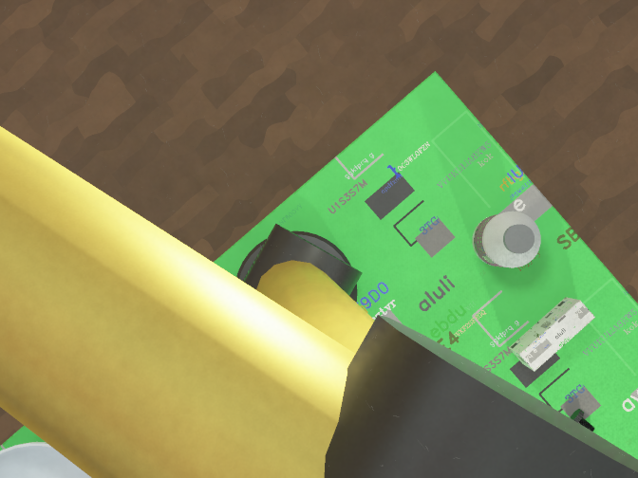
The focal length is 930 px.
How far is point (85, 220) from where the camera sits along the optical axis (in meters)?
0.31

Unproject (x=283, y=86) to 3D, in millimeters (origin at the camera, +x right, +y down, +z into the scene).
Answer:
(-77, -330, 2025)

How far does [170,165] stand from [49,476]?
103.4cm

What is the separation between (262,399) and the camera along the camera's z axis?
27.3cm

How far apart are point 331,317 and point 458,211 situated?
1.883 feet

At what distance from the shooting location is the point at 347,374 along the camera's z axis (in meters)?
0.28

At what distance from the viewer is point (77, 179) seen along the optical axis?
1.114ft

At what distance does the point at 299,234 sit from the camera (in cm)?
105.7

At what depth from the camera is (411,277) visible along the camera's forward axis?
108.7cm

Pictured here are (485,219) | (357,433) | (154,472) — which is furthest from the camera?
(485,219)

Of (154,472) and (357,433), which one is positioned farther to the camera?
(154,472)

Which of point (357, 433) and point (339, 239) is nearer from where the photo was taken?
point (357, 433)

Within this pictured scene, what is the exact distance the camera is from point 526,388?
1.08 metres

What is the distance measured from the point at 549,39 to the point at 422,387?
1.88 metres

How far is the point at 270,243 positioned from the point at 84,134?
1182 millimetres

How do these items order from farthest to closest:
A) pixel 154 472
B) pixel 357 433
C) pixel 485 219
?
1. pixel 485 219
2. pixel 154 472
3. pixel 357 433

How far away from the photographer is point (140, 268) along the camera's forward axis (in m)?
0.30

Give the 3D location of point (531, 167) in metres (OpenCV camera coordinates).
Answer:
(0.458, -0.155, 2.003)

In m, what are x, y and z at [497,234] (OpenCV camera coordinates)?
(0.186, -0.004, 0.967)

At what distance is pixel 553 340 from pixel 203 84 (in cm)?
122.4

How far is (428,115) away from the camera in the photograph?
1.09m

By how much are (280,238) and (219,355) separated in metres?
0.69
